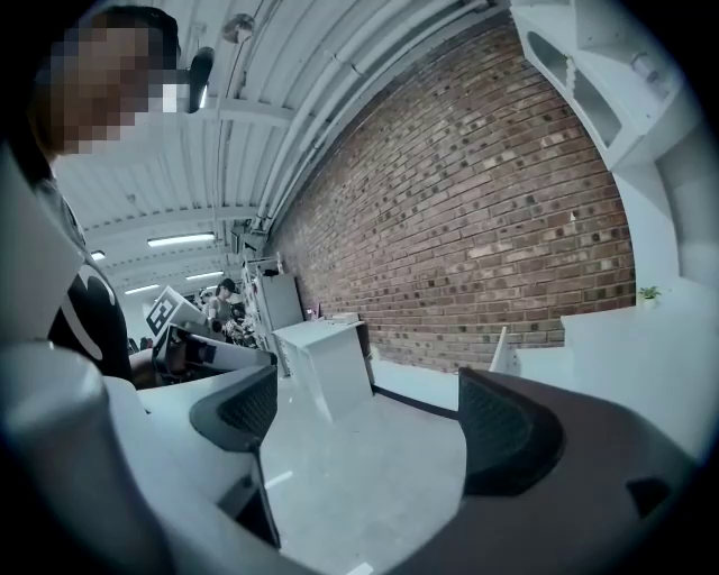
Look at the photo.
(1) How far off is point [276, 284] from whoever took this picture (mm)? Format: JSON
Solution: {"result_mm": 2357}
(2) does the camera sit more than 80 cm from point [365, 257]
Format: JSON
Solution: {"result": true}
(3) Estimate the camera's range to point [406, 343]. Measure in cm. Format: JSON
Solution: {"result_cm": 122.2}
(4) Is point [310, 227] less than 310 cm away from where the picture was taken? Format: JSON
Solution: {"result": true}
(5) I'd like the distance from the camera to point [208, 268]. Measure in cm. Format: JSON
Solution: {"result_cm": 337.3}
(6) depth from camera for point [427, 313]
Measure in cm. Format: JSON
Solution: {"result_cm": 105.4}
